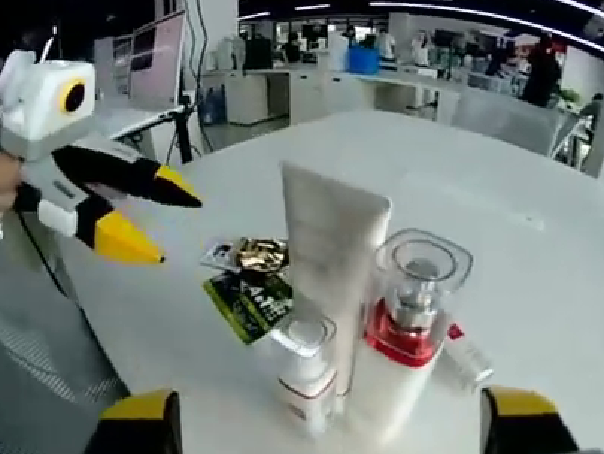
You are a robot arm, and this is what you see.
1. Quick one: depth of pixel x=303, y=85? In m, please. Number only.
2.901
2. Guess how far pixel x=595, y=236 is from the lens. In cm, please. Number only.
40.6
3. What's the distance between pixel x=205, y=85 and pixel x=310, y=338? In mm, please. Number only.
4484
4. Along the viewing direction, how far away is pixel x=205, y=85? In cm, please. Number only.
390.6
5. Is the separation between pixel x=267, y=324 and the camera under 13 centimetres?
No
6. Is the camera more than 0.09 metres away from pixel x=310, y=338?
Yes
